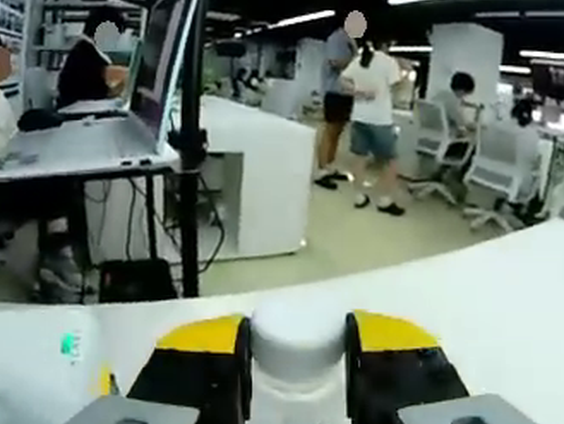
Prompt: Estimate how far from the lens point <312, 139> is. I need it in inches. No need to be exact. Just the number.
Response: 78

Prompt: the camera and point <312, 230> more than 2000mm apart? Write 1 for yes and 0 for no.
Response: 1

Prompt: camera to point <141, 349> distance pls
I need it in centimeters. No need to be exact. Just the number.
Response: 31

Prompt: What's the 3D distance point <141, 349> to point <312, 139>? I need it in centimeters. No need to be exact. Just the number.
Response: 177

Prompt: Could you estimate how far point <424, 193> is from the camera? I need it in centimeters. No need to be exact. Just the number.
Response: 349

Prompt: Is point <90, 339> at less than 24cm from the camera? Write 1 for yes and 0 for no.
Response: 0

